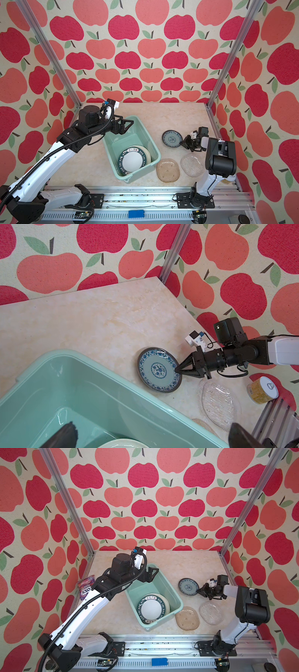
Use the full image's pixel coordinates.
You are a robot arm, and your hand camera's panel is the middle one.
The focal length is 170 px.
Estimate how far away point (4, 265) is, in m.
0.44
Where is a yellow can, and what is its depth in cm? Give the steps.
Position in the image: (262, 390)
Opposite edges: (250, 398), (274, 384)
Span in pixels = sqrt((274 - 250)**2 + (398 - 384)**2) = 28 px
Real span ~ 9.4 cm
Depth = focal length * real span / span in pixels = 170 * 9.4 / 28 = 57.1 cm
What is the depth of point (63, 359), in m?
0.27
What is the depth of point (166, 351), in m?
0.58
